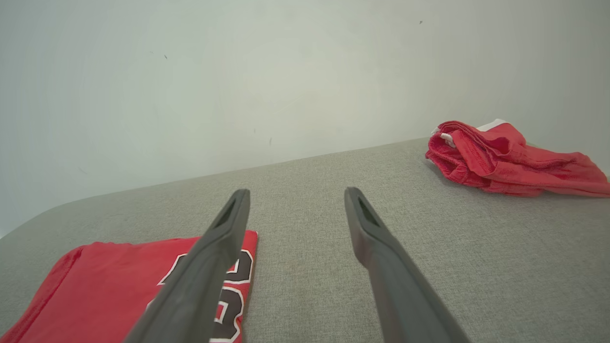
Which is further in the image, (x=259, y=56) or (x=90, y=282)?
(x=259, y=56)

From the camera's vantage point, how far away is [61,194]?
0.728 metres

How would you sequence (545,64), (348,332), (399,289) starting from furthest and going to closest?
(545,64) > (348,332) > (399,289)

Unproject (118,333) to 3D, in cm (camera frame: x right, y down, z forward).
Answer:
(-14.4, 12.4, 16.7)

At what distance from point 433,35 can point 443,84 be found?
111mm

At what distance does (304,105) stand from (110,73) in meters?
0.481

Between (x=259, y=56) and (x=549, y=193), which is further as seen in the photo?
(x=259, y=56)

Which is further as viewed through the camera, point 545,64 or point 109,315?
point 545,64

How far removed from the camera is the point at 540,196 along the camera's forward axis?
25.3cm

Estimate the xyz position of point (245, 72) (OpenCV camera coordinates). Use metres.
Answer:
(-0.141, -0.233, 0.575)

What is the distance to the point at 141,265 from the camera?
222mm

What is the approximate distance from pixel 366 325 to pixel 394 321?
135mm

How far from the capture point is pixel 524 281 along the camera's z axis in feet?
0.577

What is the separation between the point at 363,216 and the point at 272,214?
0.738 feet

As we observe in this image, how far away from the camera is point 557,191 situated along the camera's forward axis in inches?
9.49

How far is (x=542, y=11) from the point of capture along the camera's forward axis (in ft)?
1.648

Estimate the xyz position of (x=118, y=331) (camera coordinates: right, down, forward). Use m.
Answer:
(-0.144, 0.123, 0.168)

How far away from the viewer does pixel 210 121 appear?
624 millimetres

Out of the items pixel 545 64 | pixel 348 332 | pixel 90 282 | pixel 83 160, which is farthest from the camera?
pixel 83 160

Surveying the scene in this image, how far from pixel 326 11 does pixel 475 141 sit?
1.360 ft

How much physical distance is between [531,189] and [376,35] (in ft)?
1.439

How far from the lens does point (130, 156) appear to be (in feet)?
2.193

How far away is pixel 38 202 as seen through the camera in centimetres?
74.3
